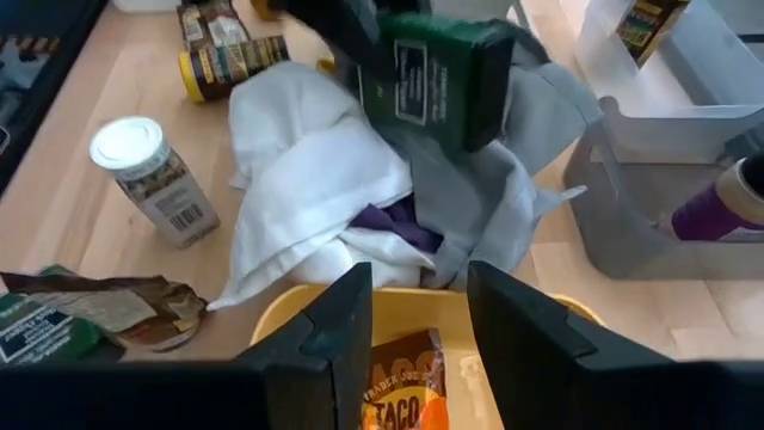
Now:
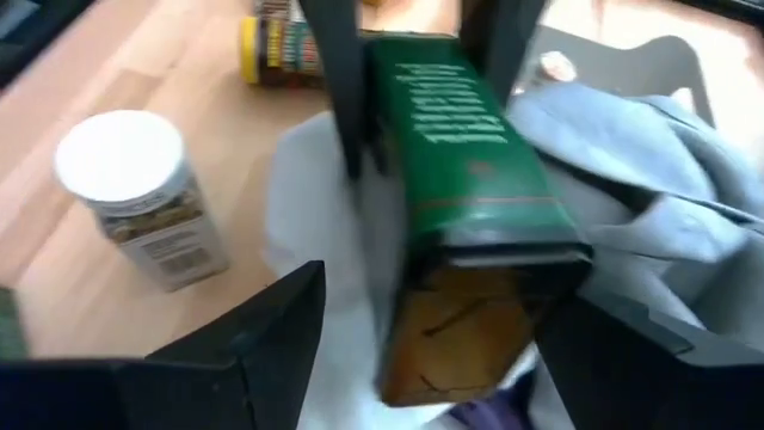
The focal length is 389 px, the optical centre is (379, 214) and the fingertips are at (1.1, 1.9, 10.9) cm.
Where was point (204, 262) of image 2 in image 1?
[199, 217]
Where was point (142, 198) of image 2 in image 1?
[147, 161]
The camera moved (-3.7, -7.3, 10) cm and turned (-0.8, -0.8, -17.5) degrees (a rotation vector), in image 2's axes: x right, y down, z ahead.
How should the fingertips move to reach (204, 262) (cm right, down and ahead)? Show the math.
In image 1: (199, 217)
Lens distortion: small
With the camera's turn undone = (199, 217) rotated by (0.8, 0.8, 17.5) degrees = (213, 158)
Shift in y = 158 - 262 = -104 px
Pixels from centre = 158 - 214 = -56 px
Depth = (focal length * move down - pixels from centre * move ahead) / shift = (389 * (-7.3) - (-56) * 10) / (-104) = (-2839.7 - (-560)) / (-104) = -2279.7 / (-104) = 21.9 cm
Right of the camera = (x - centre x) * depth / focal length = (204 - 379) * 21.9 / 389 = -9.9 cm
Down from the camera = (y - centre y) * depth / focal length = (262 - 214) * 21.9 / 389 = 2.7 cm
Offset = (right, down, depth) - fingertips = (-9.9, 2.7, 21.9) - (1.1, 1.9, 10.9) = (-11.0, 0.8, 11.0) cm
If I closed now, would that point be between the fingertips? no
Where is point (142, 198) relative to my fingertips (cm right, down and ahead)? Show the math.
In image 1: (147, 161)
Lens distortion: small
With the camera's turn undone = (147, 161) rotated by (0.8, 0.8, 17.5) degrees = (181, 90)
Shift in y = 90 - 198 = -108 px
Pixels from centre = 90 - 214 = -124 px
Depth = (focal length * move down - pixels from centre * move ahead) / shift = (389 * (-7.3) - (-124) * 10) / (-108) = (-2839.7 - (-1240)) / (-108) = -1599.7 / (-108) = 14.8 cm
Right of the camera = (x - centre x) * depth / focal length = (142 - 379) * 14.8 / 389 = -9.0 cm
Down from the camera = (y - centre y) * depth / focal length = (198 - 214) * 14.8 / 389 = -0.6 cm
Offset = (right, down, depth) - fingertips = (-9.0, -0.6, 14.8) - (1.1, 1.9, 10.9) = (-10.1, -2.5, 3.9) cm
If I closed now, would that point be between the fingertips? no
